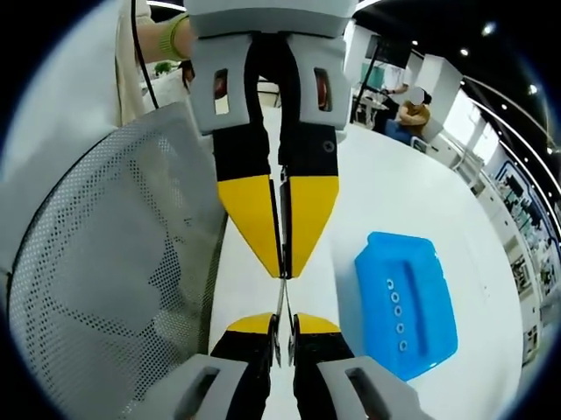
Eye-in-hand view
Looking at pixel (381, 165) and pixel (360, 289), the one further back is pixel (381, 165).
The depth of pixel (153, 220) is 16.7 cm.
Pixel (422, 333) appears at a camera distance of 16.0 cm.
